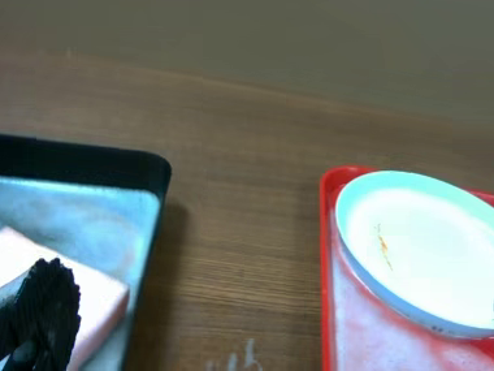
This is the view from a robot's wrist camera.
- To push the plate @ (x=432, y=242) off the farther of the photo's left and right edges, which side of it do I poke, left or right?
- Right
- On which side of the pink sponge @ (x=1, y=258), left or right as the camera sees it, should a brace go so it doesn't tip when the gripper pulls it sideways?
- Right
